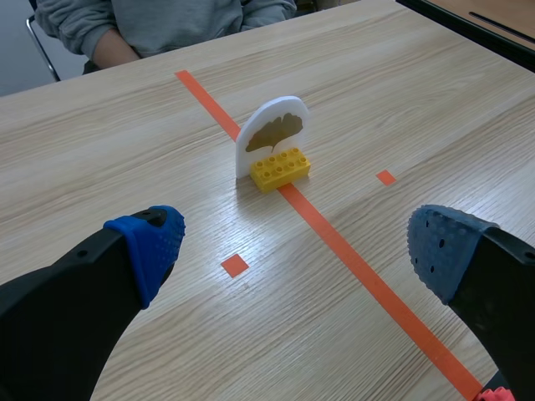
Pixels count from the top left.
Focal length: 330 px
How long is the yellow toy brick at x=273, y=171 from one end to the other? Approx. 68mm
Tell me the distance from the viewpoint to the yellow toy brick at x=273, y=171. Approx. 373mm
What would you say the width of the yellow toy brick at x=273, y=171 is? Approx. 35mm
